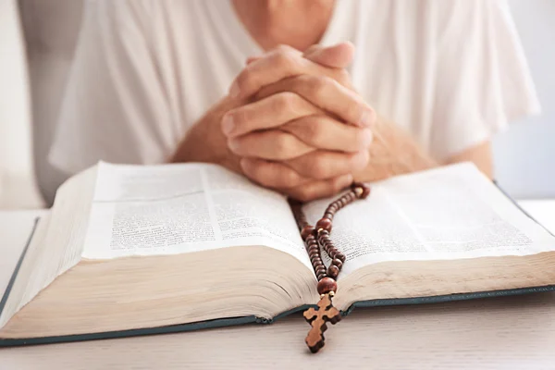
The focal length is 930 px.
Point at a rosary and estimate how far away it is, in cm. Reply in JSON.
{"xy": [318, 265], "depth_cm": 65.3}
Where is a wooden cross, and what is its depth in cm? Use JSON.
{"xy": [320, 322], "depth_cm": 61.9}
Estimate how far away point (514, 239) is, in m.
0.67
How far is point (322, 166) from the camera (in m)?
0.76
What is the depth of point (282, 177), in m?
0.77
